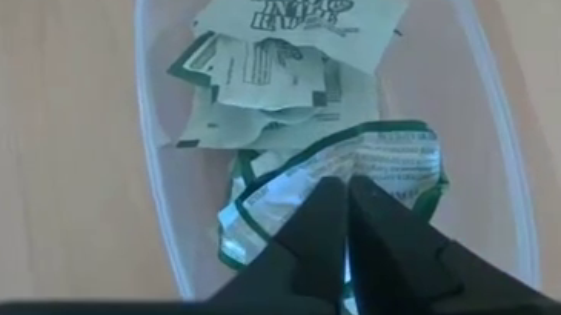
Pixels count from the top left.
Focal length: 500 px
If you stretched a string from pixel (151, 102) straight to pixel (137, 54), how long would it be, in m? Around 0.018 metres.
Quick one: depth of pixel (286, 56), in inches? Close to 5.9 inches.
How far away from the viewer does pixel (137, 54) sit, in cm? It's 17.9 centimetres away.
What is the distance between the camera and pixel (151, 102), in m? Maybe 0.177 metres.
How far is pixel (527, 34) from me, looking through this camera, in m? Pixel (527, 34) sits about 0.198 metres away.
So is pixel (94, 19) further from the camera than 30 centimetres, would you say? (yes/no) no
